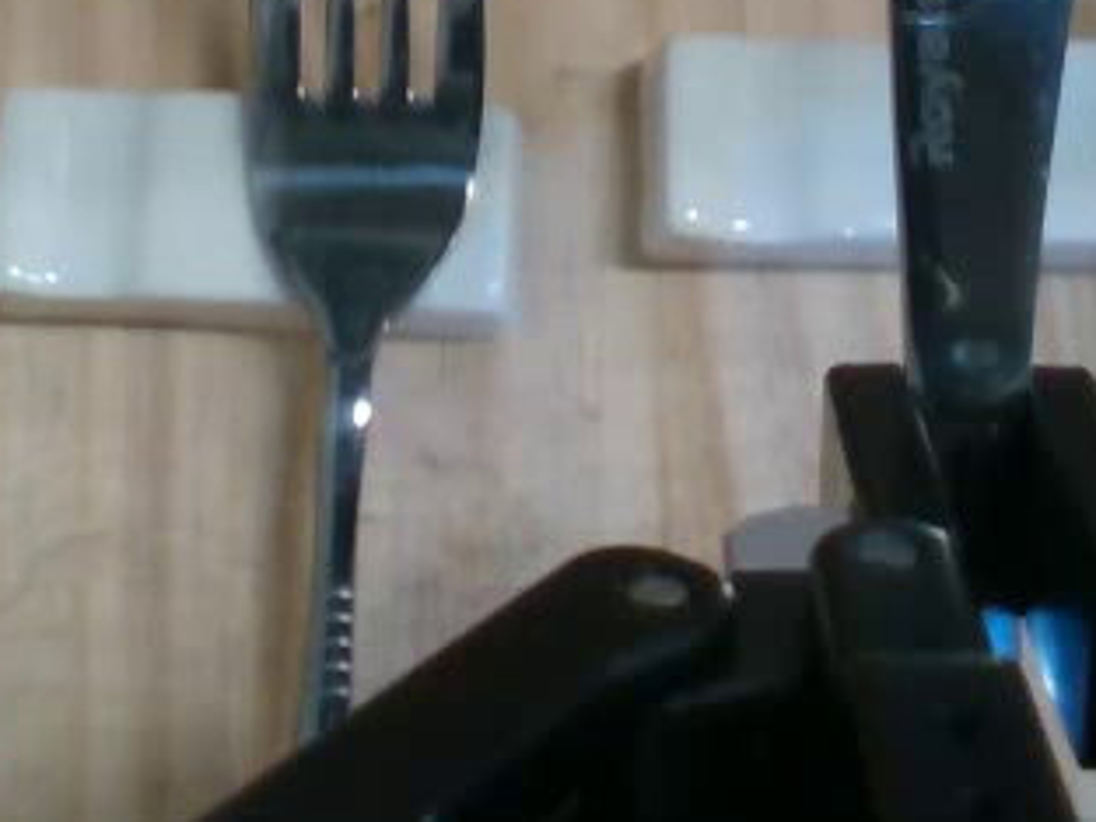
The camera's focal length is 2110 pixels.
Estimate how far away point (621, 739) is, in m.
0.13
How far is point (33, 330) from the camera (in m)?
0.31
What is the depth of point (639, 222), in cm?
31.5
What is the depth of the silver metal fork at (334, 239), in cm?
29.7
